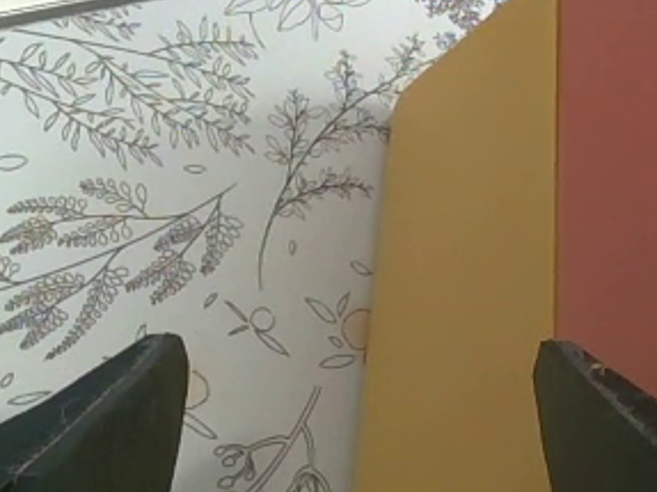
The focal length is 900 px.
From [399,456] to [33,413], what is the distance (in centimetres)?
12.4

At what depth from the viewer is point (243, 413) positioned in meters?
0.225

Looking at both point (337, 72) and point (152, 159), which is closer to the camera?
point (152, 159)

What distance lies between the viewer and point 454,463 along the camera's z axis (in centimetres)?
19.8

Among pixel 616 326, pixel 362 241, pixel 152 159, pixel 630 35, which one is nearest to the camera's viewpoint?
pixel 616 326

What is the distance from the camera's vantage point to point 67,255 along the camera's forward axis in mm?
216

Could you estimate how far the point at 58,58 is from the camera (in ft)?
0.761

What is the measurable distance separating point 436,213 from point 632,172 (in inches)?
2.77

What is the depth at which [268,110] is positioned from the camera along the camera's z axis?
26.0 cm

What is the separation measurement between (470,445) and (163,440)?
80mm

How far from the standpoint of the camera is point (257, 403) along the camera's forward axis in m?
0.228

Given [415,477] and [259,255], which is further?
[259,255]

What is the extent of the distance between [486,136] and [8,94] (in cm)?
11.9

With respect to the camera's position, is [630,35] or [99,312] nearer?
[630,35]

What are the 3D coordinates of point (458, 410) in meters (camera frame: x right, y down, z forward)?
(0.030, 0.037, 0.203)

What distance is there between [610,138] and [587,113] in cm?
1.2

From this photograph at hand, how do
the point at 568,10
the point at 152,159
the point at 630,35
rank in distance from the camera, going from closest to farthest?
1. the point at 630,35
2. the point at 568,10
3. the point at 152,159

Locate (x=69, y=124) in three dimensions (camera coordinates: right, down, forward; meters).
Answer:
(-0.065, -0.030, 0.228)

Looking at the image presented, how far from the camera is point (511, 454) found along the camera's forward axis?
0.183 metres

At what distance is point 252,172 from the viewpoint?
0.251 m

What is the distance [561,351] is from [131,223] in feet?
0.415

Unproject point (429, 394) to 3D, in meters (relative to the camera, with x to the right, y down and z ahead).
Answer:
(0.024, 0.036, 0.215)

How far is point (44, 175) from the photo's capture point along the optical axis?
0.721ft
